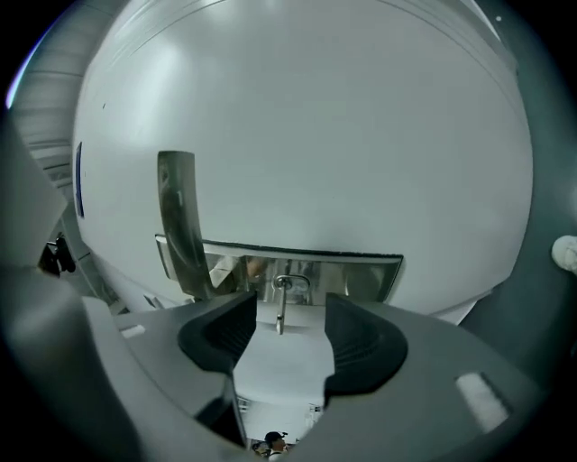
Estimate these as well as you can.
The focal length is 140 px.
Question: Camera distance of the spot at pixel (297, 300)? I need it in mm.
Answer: 130

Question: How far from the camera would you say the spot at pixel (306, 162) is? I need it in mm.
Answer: 113

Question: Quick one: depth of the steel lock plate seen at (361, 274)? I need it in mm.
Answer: 132

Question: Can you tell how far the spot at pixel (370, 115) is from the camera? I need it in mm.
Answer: 93

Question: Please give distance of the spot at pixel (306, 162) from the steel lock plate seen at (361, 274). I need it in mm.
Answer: 125

